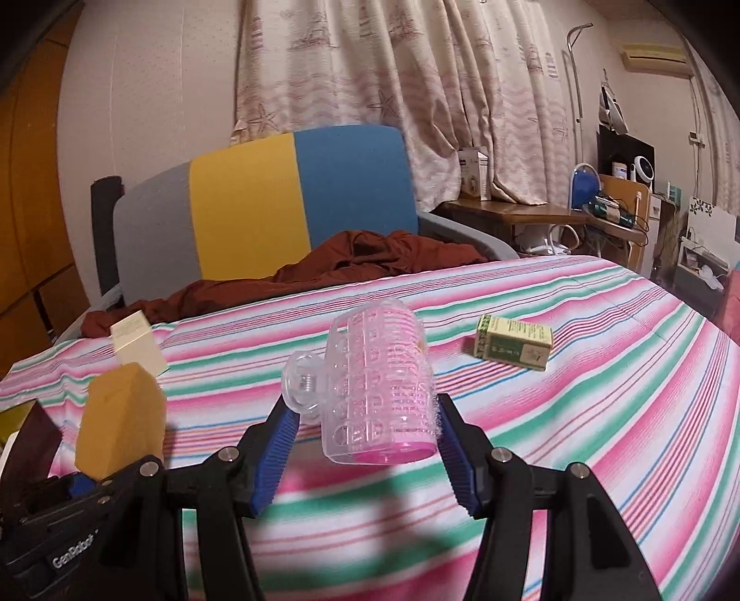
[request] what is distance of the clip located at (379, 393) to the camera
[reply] About 10 cm
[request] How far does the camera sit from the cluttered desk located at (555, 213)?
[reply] About 83 cm
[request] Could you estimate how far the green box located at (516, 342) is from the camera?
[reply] About 22 cm
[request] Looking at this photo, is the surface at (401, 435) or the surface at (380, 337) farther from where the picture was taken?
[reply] The surface at (380, 337)
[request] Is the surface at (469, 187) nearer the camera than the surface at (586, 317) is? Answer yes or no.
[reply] No
